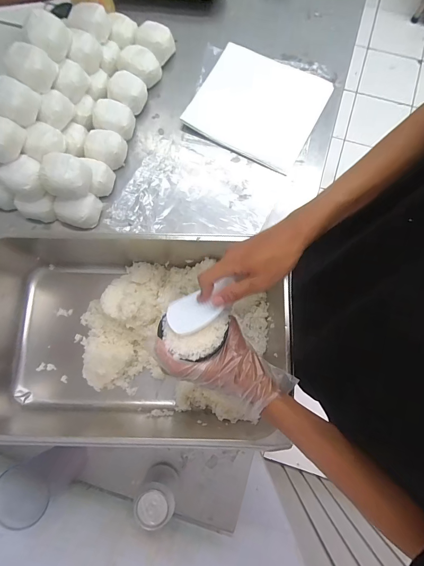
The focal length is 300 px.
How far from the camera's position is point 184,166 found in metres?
0.676

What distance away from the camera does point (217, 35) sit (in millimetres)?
773

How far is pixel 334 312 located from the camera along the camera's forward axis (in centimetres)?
47.9

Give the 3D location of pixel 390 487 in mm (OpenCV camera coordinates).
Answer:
(183, 208, 309)

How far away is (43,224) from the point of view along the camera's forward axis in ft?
2.156

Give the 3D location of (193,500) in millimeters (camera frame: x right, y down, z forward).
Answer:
(-32, 386, 537)

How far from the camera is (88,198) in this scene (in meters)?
0.619

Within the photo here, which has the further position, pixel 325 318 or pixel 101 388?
pixel 101 388

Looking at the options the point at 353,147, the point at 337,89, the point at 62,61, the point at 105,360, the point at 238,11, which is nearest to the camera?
the point at 105,360

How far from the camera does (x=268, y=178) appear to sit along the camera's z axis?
0.664 meters

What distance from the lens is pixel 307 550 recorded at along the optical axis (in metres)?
0.747

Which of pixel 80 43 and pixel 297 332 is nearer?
pixel 297 332

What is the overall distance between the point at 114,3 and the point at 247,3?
33.5 cm

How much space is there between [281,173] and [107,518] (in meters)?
0.724

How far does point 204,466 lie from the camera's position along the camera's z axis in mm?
553

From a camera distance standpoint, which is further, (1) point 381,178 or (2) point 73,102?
(2) point 73,102

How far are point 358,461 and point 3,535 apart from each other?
0.456 metres

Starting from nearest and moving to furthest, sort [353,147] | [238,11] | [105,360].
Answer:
1. [105,360]
2. [238,11]
3. [353,147]

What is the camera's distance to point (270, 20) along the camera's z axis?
0.774m

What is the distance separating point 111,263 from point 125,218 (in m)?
0.105

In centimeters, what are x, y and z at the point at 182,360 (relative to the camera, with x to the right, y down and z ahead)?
(-3.6, 9.3, 36.4)

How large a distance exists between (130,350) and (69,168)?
36.0 cm

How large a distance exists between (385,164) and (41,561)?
0.615m
